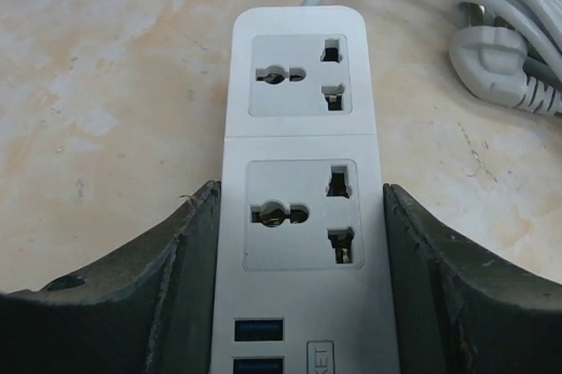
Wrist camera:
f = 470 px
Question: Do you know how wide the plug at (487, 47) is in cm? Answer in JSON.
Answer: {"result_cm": 2.6}

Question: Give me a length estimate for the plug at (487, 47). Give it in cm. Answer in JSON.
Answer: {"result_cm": 4.6}

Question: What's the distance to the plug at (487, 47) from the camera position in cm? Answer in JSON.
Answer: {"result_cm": 20.8}

